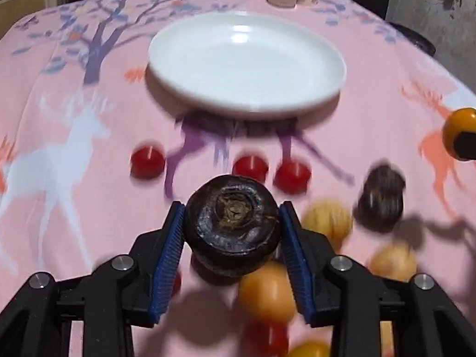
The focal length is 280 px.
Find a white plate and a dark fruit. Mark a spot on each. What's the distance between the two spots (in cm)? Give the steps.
White plate: at (236, 63), depth: about 37.7 cm
Dark fruit: at (231, 218), depth: about 10.9 cm
Difference in the image plane: about 13.4 cm
Depth difference = 37.7 - 10.9 = 26.8 cm
Straight-line distance = sqrt(difference in the image plane^2 + depth difference^2) = sqrt(13.4^2 + 26.8^2) = 30.0 cm
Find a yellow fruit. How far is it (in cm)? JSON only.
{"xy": [328, 218], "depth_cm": 18.9}
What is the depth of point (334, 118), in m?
0.320
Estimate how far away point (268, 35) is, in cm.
43.4
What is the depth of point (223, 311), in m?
0.172
